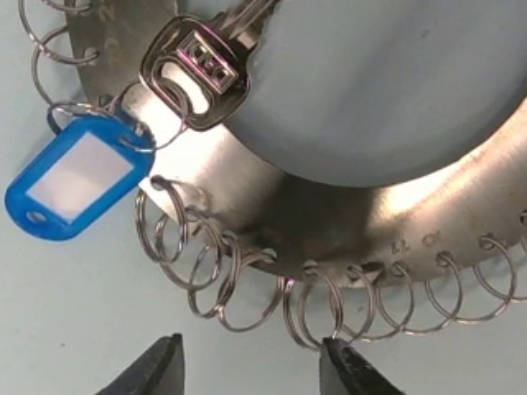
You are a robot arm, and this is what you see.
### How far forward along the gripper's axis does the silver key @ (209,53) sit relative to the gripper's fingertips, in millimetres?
About 57 millimetres, forward only.

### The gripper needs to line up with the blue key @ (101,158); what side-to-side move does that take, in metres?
Looks like 0.038 metres left.

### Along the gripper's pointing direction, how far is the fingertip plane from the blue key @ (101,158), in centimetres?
I'd say 4.6 centimetres.

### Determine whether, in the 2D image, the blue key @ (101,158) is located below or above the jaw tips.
In the 2D image, the blue key @ (101,158) is above the jaw tips.

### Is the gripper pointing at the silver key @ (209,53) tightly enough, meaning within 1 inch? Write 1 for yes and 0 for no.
0

